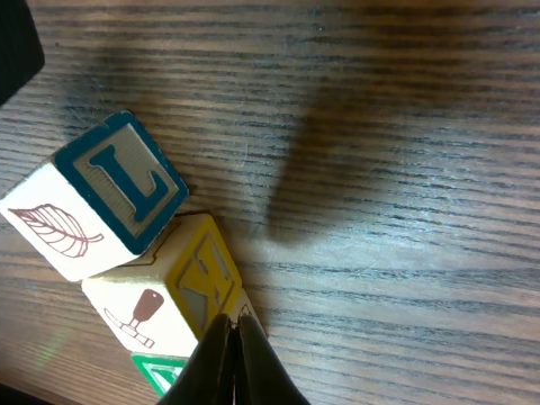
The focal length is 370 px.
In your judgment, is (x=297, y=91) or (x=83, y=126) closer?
(x=297, y=91)

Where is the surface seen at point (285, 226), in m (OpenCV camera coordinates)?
(0.004, 0.007, 0.104)

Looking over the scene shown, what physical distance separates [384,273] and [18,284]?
17.0cm

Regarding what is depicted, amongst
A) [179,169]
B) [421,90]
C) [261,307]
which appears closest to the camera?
[421,90]

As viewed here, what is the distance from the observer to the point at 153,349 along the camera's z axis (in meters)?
0.102

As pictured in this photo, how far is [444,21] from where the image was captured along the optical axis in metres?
0.068

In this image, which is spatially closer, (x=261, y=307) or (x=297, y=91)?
(x=297, y=91)

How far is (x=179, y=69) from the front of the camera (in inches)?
3.35

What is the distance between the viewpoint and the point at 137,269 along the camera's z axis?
0.090 meters

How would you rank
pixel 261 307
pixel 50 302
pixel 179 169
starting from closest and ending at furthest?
pixel 179 169, pixel 261 307, pixel 50 302

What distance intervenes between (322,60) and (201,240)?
0.185 ft

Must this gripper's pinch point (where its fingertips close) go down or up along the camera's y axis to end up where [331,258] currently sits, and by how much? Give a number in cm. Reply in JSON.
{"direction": "up", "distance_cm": 1.9}

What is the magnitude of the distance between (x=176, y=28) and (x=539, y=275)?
10.2 cm

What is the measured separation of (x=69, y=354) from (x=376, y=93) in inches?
8.39

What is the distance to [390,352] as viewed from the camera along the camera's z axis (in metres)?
0.121

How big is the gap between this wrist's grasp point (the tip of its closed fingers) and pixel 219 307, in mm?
13

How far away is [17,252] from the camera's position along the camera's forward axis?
5.97 inches

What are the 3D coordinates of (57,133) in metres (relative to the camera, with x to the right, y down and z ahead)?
(-0.066, -0.021, 0.106)

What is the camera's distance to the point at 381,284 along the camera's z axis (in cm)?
10.6

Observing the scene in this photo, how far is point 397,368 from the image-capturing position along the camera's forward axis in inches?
4.92

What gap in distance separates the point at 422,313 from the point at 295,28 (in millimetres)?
84

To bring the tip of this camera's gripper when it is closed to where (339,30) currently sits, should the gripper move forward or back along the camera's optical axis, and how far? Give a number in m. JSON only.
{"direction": "back", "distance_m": 0.022}

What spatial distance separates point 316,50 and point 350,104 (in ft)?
0.044

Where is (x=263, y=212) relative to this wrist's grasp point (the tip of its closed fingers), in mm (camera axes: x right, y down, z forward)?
(8, -32, 8)

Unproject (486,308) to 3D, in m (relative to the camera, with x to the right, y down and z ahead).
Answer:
(0.056, 0.028, 0.102)

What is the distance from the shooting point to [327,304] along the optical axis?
0.117 m
